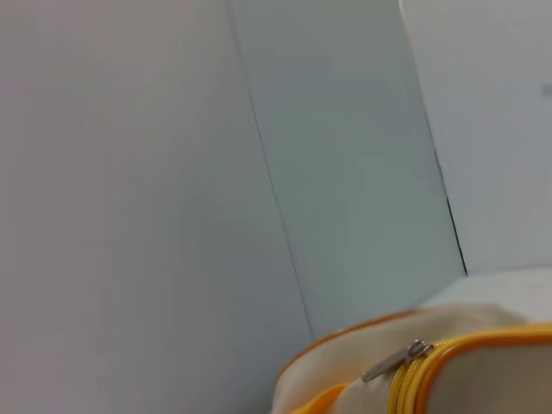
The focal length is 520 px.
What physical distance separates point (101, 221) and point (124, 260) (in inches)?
1.65

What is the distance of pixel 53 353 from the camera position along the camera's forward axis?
0.43m

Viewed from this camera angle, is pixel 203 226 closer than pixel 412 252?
Yes

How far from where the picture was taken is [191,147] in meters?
0.56

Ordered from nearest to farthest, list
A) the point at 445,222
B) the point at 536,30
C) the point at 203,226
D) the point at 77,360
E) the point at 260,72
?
the point at 77,360
the point at 203,226
the point at 260,72
the point at 536,30
the point at 445,222

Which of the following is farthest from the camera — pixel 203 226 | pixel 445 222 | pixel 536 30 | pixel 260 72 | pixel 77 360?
pixel 445 222

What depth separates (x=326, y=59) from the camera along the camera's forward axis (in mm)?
747

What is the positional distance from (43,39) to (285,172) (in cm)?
30.9

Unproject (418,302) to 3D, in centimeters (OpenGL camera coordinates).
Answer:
(22.9, -14.4, -81.6)

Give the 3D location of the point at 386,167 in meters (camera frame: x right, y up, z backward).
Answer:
(0.181, 0.065, -0.818)

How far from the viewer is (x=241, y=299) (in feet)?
1.88

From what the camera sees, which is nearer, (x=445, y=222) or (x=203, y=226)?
(x=203, y=226)

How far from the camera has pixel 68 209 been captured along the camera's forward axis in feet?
1.49

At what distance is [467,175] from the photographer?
0.89 meters

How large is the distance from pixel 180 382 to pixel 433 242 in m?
0.53

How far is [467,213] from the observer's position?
909 millimetres

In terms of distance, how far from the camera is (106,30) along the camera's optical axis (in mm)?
501

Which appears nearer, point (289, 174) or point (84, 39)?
point (84, 39)

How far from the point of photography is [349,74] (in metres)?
0.78

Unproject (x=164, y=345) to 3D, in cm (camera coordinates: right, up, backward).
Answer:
(-10.0, -12.8, -49.7)

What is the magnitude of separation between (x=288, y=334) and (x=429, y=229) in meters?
0.38

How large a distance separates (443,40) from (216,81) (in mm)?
462

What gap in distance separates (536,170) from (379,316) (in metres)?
0.34
